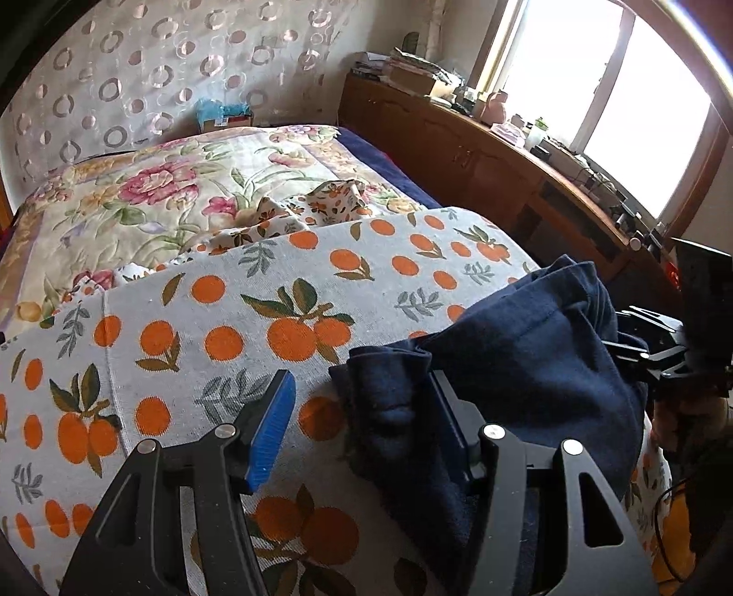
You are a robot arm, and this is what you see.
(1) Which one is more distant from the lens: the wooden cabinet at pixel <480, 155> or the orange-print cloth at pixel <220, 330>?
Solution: The wooden cabinet.
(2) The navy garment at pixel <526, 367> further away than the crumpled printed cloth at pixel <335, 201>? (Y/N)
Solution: N.
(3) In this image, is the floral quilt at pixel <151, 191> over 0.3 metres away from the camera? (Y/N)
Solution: Y.
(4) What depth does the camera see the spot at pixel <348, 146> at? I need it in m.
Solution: 0.919 metres.
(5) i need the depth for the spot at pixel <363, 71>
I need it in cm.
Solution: 125.9 centimetres.
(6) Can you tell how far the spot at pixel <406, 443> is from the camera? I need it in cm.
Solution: 9.6 centimetres.
